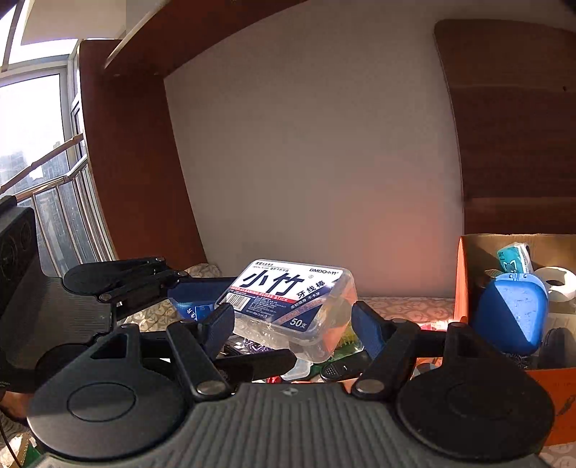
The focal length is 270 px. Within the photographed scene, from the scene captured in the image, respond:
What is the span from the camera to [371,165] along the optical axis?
0.34 meters

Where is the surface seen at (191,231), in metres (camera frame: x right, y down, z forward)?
(-0.205, -0.029, 0.522)

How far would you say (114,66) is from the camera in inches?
12.76

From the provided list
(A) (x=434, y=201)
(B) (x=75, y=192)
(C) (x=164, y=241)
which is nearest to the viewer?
(A) (x=434, y=201)

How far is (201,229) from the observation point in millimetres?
527

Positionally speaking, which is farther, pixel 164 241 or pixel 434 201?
pixel 164 241

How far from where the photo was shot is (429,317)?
0.31 metres

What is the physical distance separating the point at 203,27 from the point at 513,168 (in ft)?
1.60

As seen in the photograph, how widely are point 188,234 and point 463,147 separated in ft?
1.64

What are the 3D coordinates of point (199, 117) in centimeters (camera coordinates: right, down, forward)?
(-17.0, -23.6, 43.5)

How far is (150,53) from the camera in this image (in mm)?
330

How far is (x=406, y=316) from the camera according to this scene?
328 millimetres

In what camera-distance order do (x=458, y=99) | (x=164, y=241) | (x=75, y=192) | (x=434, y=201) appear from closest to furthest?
(x=458, y=99) < (x=434, y=201) < (x=164, y=241) < (x=75, y=192)

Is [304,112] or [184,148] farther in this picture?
[184,148]

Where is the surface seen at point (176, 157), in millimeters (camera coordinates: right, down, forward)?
(-235, -179, 490)

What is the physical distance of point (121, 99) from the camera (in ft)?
1.25

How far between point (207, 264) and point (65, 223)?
92.0 centimetres

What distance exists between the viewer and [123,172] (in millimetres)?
404

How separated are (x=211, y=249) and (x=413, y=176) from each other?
1.313 ft

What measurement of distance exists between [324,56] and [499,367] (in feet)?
1.27

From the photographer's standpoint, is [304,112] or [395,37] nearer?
[395,37]

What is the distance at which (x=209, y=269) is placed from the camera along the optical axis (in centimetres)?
53.1

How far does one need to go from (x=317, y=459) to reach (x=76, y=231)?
128.7cm
